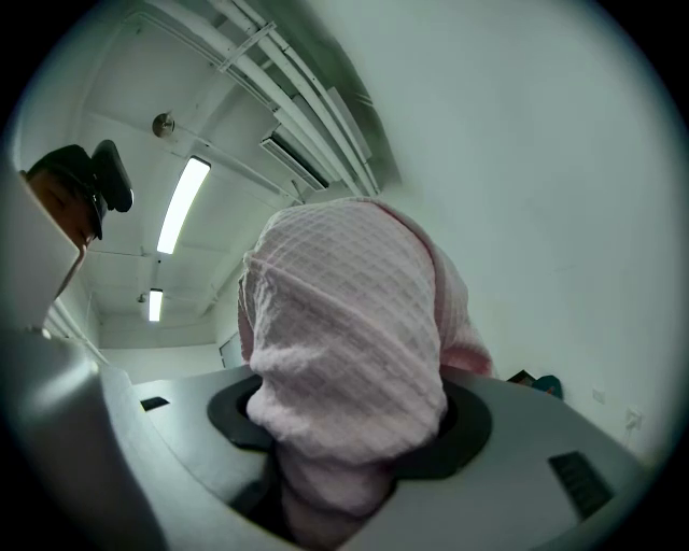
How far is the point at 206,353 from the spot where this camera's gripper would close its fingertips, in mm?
5513

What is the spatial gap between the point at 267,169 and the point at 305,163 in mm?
762

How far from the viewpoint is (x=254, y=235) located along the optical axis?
2.484 m

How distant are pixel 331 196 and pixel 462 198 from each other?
1.911m

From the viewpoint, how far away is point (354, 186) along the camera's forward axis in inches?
69.37

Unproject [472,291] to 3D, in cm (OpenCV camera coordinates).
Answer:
(122.9, 15.4, 136.9)

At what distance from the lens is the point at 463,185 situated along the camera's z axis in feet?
2.485

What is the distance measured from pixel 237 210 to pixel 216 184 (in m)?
0.535

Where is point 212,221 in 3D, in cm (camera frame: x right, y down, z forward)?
(-197.3, -80.0, 193.9)

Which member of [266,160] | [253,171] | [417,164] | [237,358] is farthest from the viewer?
[237,358]

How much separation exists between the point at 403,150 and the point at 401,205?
28.29 inches

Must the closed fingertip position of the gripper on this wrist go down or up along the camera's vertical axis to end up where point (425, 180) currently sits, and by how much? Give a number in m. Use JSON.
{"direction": "up", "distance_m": 0.853}

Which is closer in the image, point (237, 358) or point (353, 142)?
point (353, 142)

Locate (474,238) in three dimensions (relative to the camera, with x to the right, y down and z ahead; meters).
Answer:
(0.950, -0.277, 1.021)

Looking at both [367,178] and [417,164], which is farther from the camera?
[367,178]

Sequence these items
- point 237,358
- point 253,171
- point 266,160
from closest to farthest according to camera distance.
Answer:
point 253,171 < point 266,160 < point 237,358

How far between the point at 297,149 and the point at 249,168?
52.7 centimetres

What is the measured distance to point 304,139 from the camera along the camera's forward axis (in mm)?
1147

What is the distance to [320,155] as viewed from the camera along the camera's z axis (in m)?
1.348

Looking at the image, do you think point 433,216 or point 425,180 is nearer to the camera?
point 425,180

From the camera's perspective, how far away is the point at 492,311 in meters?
1.242

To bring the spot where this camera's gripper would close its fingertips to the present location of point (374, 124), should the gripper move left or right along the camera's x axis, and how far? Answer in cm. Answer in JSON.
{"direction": "right", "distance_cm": 26.8}

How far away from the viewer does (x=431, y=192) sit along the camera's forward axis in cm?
124.2

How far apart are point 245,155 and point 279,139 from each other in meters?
0.734

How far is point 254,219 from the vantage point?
7.720ft

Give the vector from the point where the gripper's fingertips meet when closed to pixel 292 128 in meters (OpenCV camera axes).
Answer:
(-0.437, -1.252, 0.919)

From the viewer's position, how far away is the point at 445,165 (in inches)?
30.91
